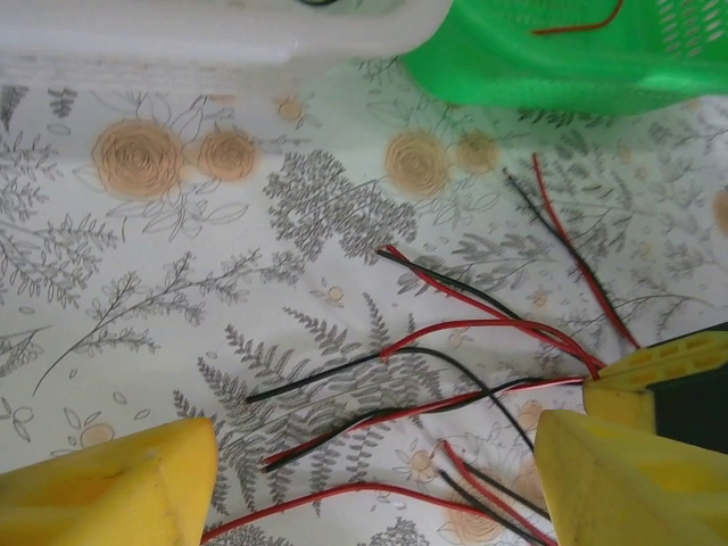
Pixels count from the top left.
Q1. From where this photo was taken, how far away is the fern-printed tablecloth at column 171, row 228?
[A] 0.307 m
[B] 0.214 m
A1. [B] 0.214 m

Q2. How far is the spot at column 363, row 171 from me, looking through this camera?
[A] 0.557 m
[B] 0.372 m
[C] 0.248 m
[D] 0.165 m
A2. [C] 0.248 m

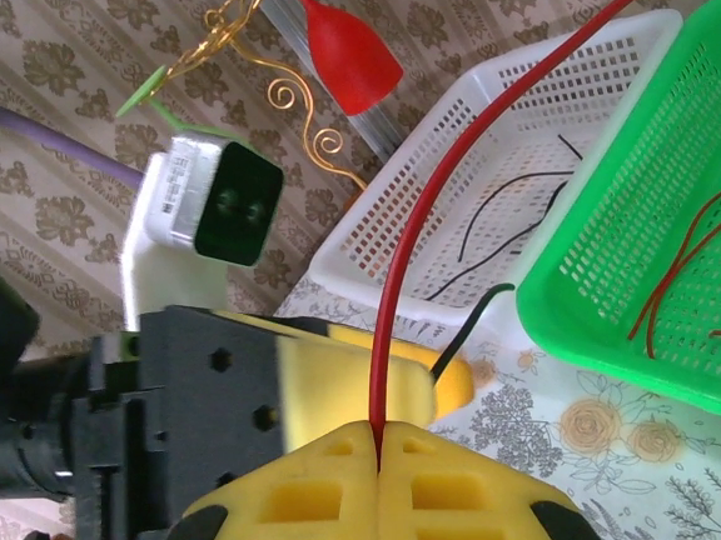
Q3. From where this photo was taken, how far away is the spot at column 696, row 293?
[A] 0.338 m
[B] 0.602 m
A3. [A] 0.338 m

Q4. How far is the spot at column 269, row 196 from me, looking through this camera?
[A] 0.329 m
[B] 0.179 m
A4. [B] 0.179 m

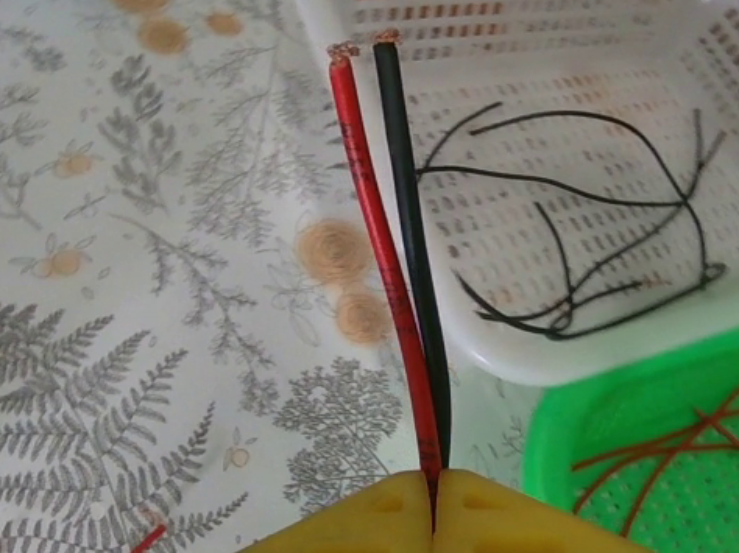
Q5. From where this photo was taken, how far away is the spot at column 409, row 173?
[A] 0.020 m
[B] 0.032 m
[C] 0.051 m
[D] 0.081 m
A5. [D] 0.081 m

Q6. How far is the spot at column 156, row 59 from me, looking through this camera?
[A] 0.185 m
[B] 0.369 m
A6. [B] 0.369 m

